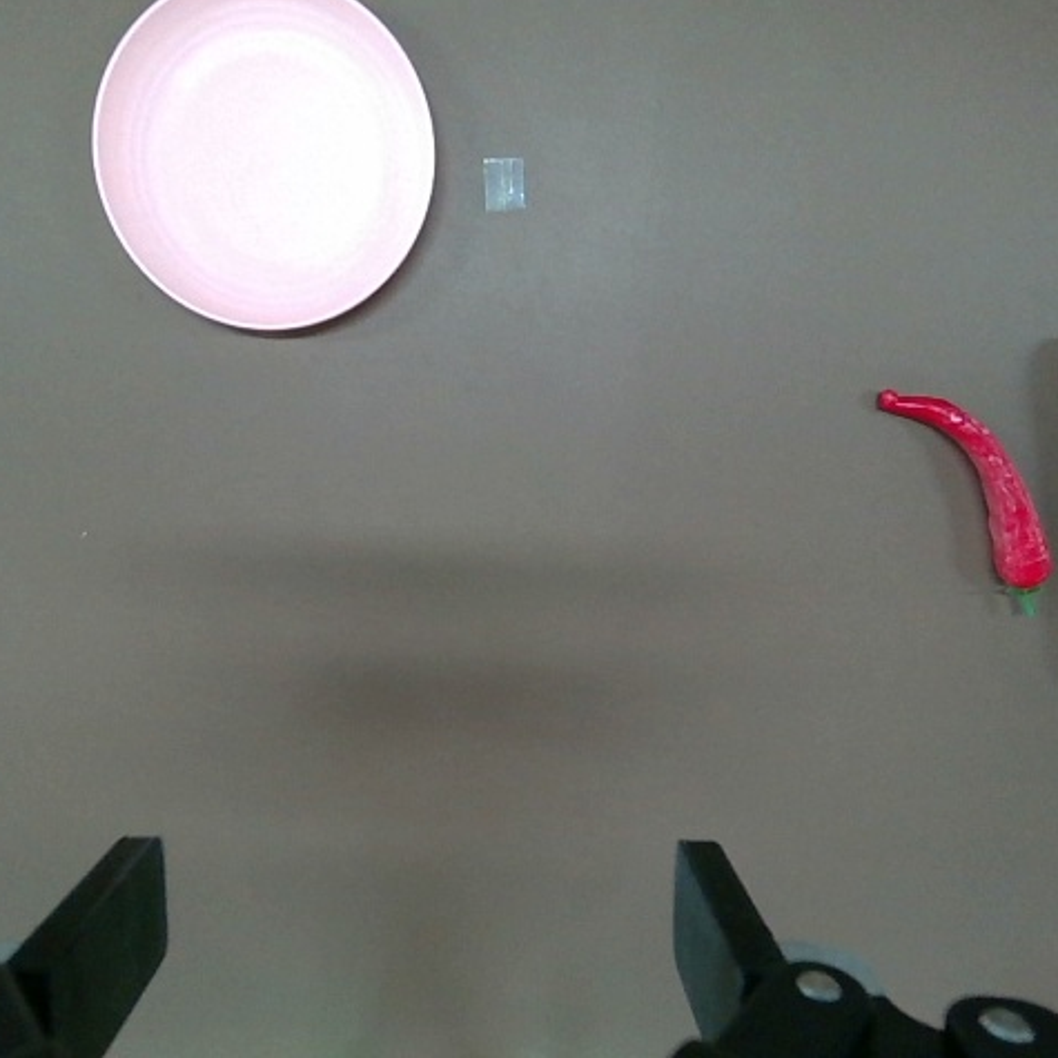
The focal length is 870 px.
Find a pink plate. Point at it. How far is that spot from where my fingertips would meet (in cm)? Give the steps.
Where the fingertips would meet: at (422, 859), depth ≈ 16.4 cm
Pink plate: at (263, 143), depth ≈ 51.2 cm
Forward = object depth - fingertip depth = 51.2 - 16.4 = 34.8 cm
Right of the fingertips ≈ -11.7 cm
Down from the fingertips ≈ -29.5 cm
Distance = √(forward² + right² + down²) = √(34.8² + (-11.7)² + (-29.5)²) = 47.1 cm
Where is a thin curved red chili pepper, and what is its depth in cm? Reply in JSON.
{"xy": [1016, 533], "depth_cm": 53.9}
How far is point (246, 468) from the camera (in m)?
0.555
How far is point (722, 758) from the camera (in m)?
0.588
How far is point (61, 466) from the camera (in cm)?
55.6
